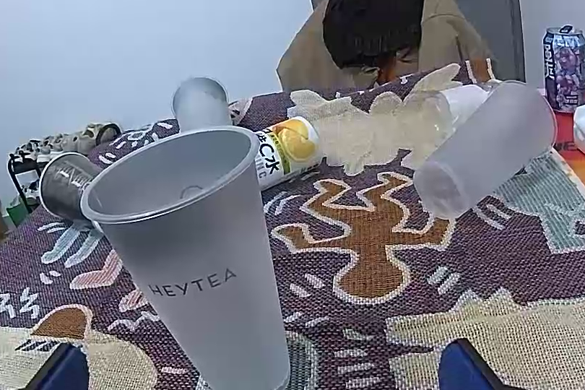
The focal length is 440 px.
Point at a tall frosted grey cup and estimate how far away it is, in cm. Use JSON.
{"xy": [179, 208], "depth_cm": 16.8}
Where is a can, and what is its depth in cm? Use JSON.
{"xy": [564, 45], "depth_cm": 44.3}
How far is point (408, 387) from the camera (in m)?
0.234
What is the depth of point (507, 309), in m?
0.259
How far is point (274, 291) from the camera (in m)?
0.227
